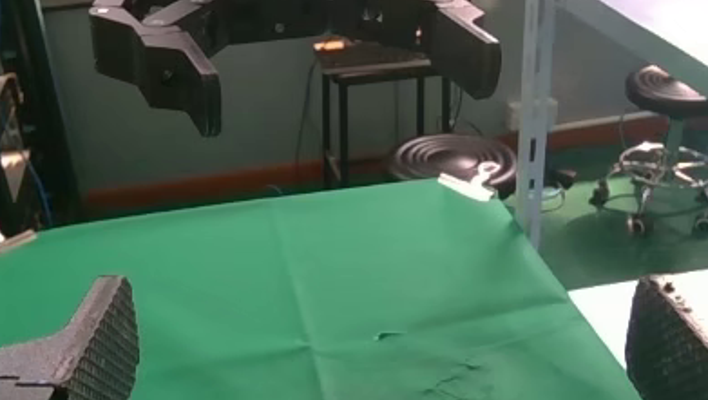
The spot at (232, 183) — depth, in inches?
approx. 105.2 inches

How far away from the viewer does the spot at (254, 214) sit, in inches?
approx. 35.7 inches

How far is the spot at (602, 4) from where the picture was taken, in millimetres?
approx. 650 millimetres

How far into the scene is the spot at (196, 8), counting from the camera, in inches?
approx. 12.1 inches

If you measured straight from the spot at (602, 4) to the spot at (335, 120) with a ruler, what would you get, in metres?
approx. 1.925 metres

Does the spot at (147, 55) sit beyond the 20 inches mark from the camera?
no

